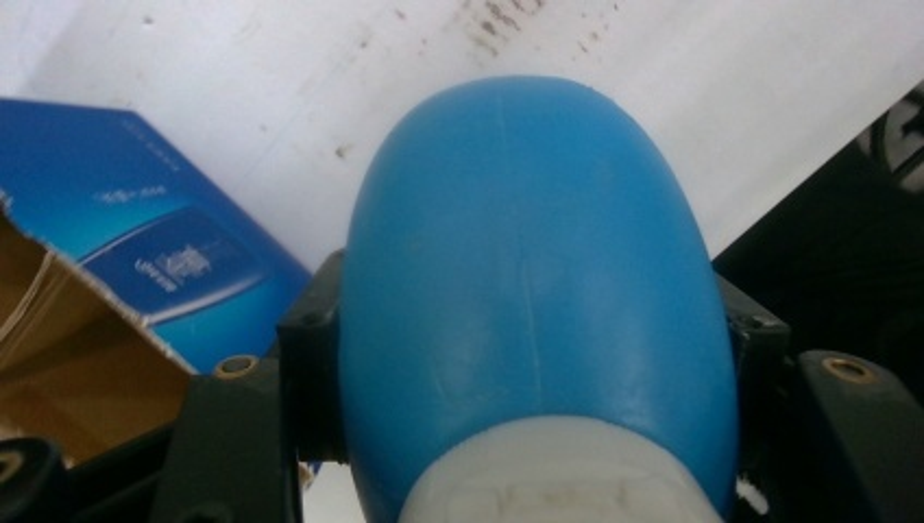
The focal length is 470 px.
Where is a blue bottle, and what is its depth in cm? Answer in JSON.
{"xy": [535, 343], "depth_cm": 6.7}
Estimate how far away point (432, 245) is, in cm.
7.6
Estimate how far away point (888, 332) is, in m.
0.404
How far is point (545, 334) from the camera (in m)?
0.067
